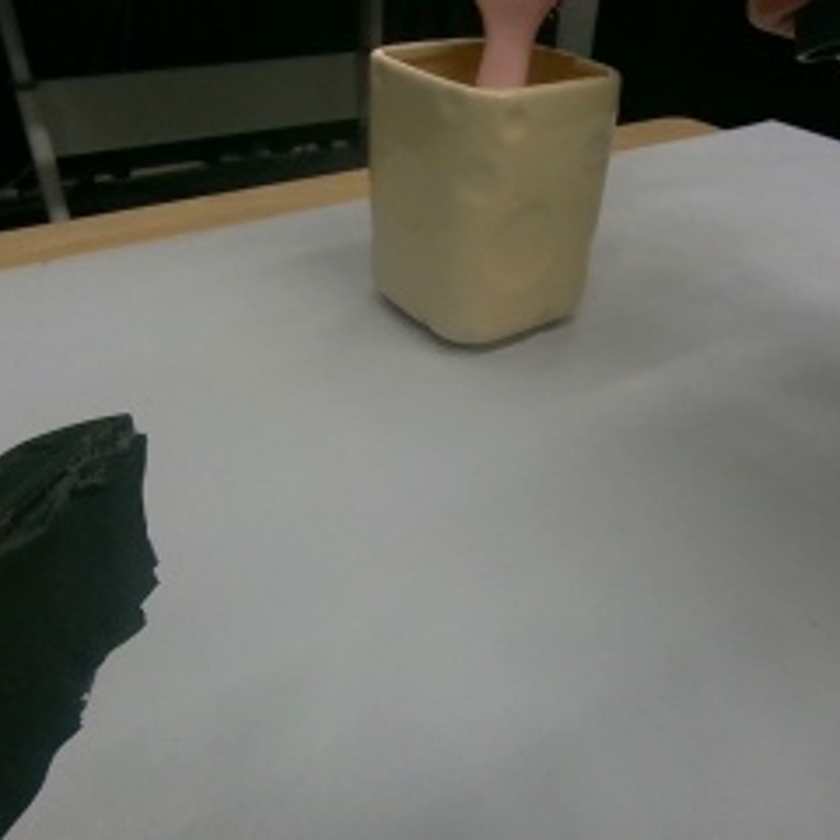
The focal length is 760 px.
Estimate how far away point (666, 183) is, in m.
0.525
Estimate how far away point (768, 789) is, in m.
0.186
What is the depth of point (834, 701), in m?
0.207
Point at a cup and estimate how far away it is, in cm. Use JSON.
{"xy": [488, 155], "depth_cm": 28.2}
